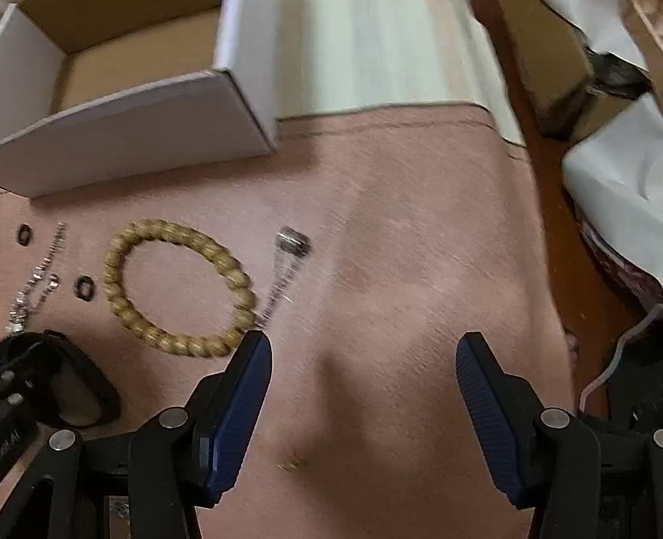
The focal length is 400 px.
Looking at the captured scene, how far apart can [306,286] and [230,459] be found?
0.353 feet

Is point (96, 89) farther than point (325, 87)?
Yes

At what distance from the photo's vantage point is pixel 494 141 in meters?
0.180

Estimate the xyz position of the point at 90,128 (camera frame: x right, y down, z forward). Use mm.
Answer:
(-106, -58, 143)

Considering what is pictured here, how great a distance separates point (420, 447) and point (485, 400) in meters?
0.089

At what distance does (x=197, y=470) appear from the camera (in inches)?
2.64

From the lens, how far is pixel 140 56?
8.36 inches

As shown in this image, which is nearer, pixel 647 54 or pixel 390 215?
pixel 390 215

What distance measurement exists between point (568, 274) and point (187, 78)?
63.4 centimetres

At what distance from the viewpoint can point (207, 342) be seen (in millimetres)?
178

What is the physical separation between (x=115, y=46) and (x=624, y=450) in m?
0.328

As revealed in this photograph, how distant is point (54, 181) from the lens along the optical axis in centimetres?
19.1

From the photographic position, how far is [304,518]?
16.1cm

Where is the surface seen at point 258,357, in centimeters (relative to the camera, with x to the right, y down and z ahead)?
(-1.9, 2.3, 10.2)

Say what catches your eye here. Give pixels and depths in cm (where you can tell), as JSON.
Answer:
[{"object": "bead bracelet", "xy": [179, 290]}, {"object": "striped mat", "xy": [379, 5], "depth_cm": 19.7}]

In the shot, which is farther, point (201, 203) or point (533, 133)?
point (533, 133)

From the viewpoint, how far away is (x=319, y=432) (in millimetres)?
167

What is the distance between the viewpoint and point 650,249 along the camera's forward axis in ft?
1.330
